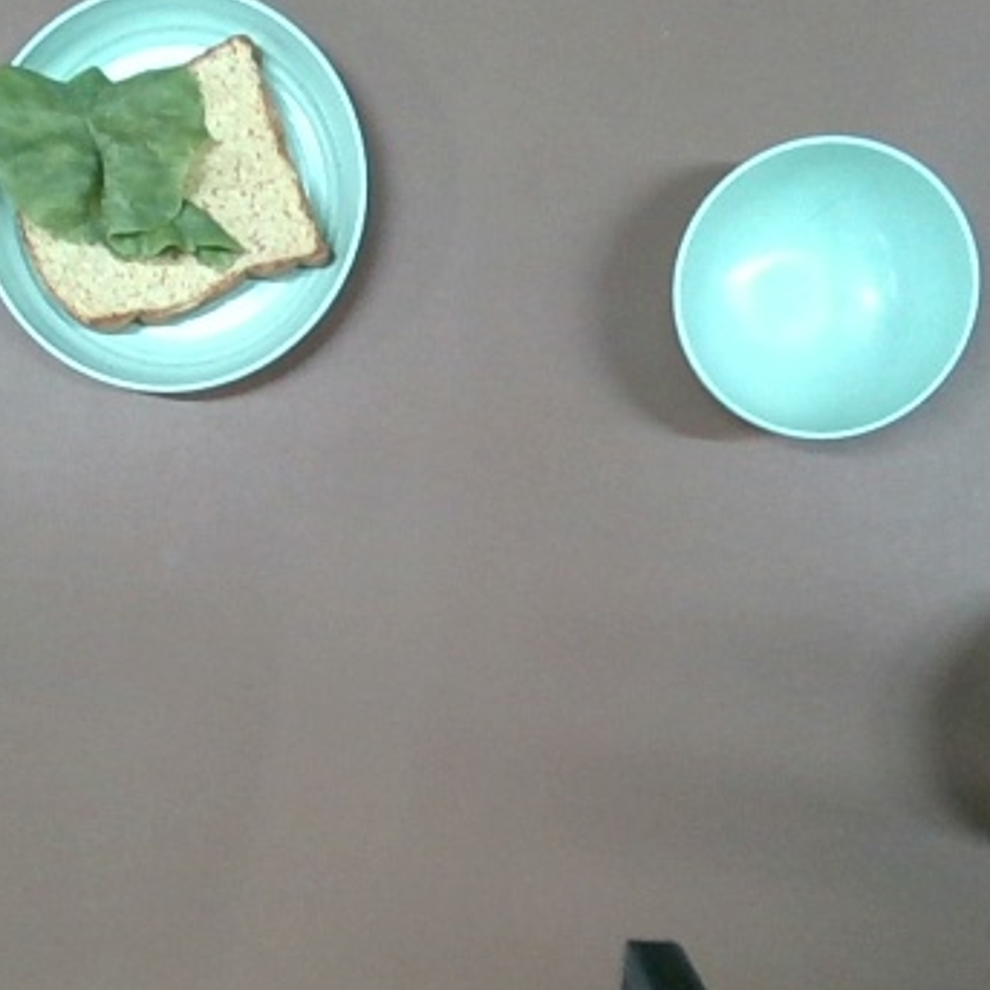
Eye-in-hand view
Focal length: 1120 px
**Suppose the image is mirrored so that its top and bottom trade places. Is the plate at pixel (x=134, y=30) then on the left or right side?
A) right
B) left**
B

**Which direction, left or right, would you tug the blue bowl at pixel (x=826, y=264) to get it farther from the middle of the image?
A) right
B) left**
A

